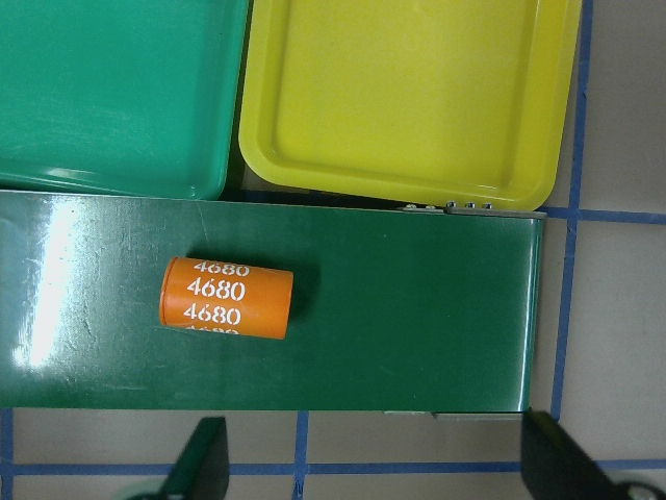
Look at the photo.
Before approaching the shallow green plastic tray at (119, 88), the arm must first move 0.186 meters left and 0.161 meters up.
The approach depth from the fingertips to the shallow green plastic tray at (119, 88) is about 0.246 meters.
